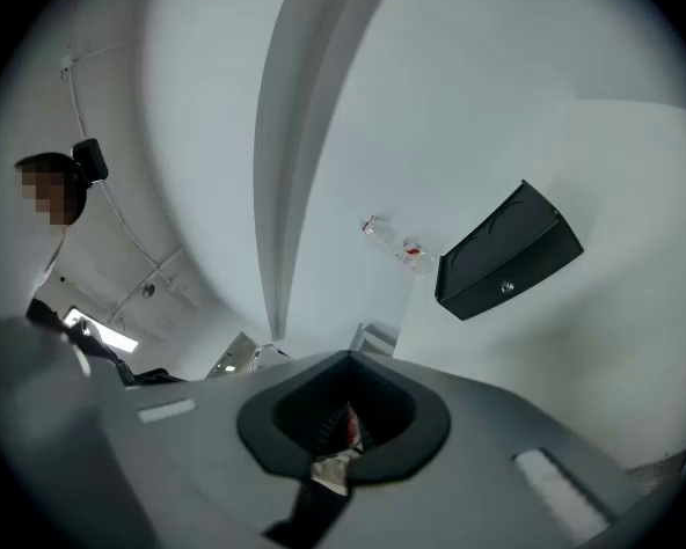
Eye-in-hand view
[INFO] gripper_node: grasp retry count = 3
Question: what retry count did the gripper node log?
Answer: It logged a grasp retry count of 3.

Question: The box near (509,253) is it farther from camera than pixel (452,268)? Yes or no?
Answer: no

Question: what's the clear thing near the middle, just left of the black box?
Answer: a clear plastic bottle

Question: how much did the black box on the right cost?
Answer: Can't tell the price from a photo.

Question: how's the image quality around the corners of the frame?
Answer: The corners go dark, with heavy fisheye distortion toward the edges.

